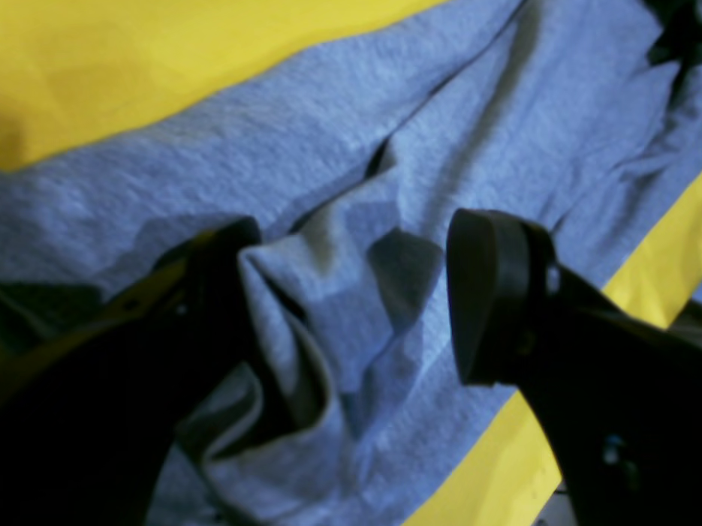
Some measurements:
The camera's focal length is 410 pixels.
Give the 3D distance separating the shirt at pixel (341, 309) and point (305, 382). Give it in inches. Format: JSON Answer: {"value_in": 0.9}
